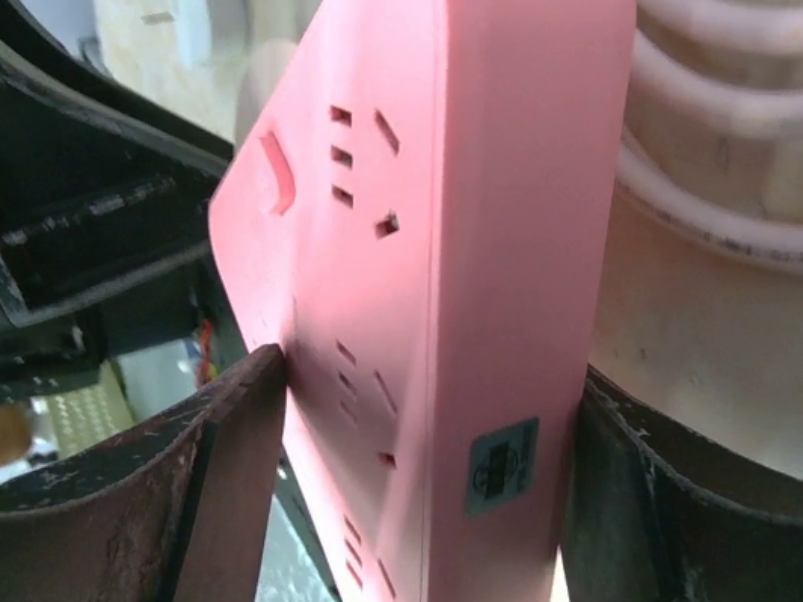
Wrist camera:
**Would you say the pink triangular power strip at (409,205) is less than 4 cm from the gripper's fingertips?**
no

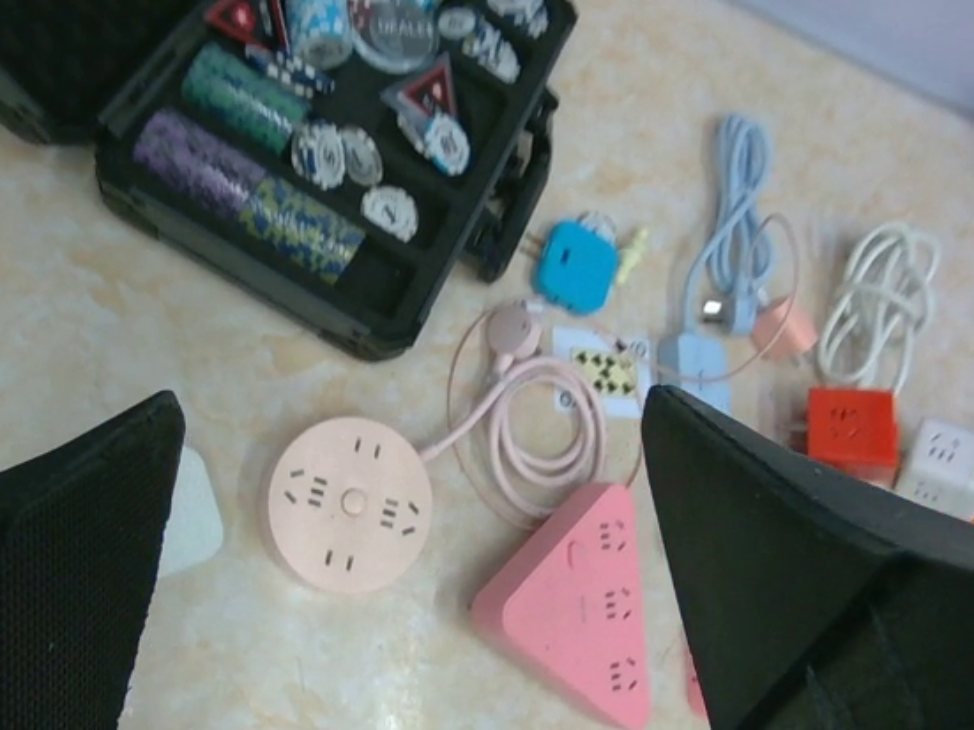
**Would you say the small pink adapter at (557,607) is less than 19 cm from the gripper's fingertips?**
no

